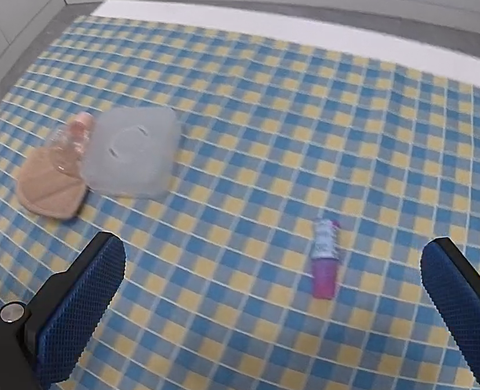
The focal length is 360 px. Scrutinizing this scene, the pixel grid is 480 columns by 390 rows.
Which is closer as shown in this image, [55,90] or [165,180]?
[165,180]

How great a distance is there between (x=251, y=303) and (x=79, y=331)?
0.575 ft

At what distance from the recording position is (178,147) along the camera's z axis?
12.42 inches

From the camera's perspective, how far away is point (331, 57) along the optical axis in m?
0.343

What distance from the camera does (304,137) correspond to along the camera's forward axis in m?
0.302

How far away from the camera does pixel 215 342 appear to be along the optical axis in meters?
0.236

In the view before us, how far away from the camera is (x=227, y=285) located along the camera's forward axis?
25.4 cm

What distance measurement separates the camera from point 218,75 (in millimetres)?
352

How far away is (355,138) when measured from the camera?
0.294m

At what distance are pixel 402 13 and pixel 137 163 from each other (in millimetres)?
1110

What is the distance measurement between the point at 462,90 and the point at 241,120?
0.745 feet

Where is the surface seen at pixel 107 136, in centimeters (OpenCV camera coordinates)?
(-11.7, -4.8, 29.7)

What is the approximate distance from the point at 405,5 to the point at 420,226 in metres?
1.036

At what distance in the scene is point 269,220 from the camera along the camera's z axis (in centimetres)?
27.3

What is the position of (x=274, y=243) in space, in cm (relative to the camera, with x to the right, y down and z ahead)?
(2.5, 3.6, 26.3)

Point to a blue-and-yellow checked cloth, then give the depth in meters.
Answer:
(270,350), 0.228 meters

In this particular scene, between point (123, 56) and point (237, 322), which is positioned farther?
point (123, 56)

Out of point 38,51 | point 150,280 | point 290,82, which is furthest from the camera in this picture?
point 38,51

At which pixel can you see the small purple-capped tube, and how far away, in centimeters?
(325, 258), 23.6 centimeters
